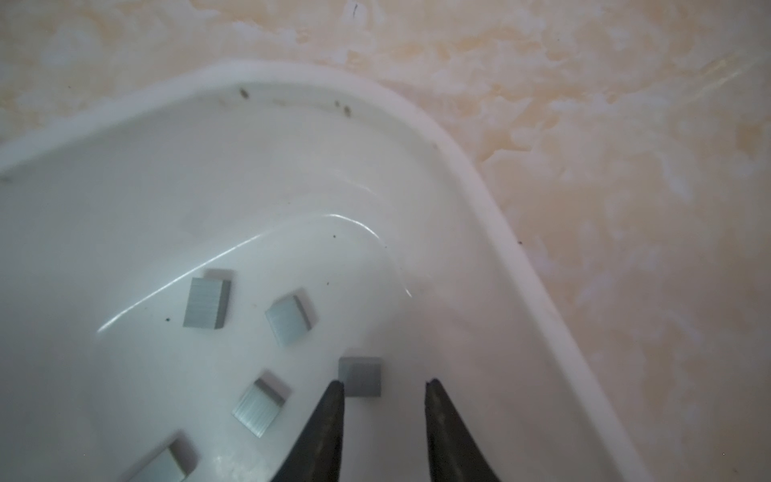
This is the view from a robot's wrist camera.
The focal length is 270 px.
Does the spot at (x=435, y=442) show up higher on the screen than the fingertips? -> no
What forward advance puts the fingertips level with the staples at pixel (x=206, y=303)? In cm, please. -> ~2.5 cm
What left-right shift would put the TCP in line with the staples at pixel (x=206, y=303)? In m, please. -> 0.069 m left
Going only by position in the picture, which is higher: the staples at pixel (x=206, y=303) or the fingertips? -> the staples at pixel (x=206, y=303)
